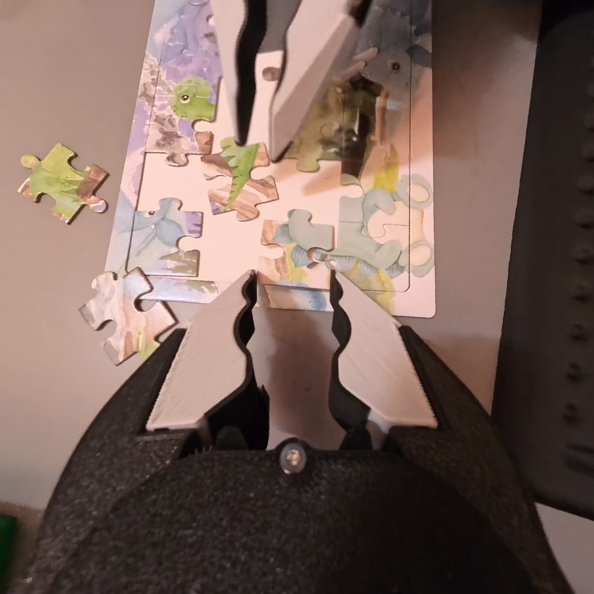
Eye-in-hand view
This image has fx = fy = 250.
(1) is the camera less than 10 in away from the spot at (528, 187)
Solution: yep
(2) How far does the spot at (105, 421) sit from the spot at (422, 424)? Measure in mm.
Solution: 78 mm
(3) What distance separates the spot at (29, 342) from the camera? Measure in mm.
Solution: 160 mm
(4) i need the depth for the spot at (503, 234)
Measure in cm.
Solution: 16.1 cm
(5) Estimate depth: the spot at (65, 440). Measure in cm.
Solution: 15.0 cm
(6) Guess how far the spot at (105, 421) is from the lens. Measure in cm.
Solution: 6.2 cm
